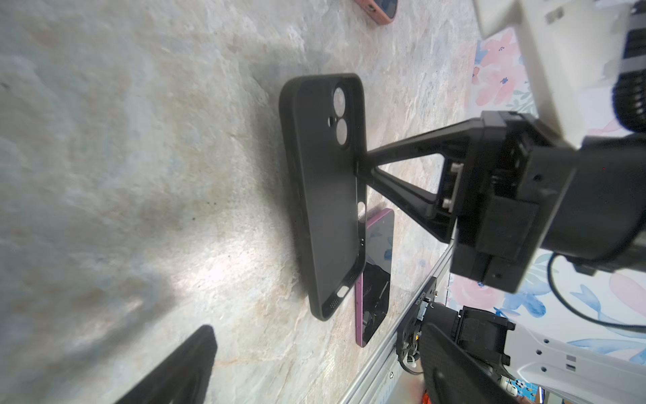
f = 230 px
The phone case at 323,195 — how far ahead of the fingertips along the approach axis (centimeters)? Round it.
7

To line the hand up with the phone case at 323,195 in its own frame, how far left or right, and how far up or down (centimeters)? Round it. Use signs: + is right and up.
[1, 3]

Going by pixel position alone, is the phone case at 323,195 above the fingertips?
yes

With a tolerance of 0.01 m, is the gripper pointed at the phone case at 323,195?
no

